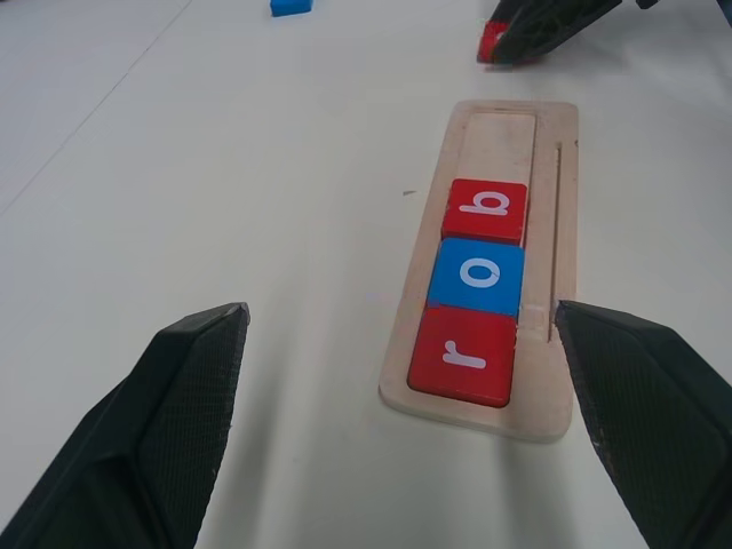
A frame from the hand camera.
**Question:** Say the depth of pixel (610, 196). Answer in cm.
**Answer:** Approximately 18 cm

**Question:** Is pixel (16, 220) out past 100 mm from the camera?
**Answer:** Yep

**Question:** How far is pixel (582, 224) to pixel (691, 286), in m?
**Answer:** Approximately 0.04 m

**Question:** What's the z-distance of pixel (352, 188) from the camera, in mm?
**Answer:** Approximately 206 mm

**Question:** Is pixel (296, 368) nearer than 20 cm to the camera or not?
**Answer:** Yep

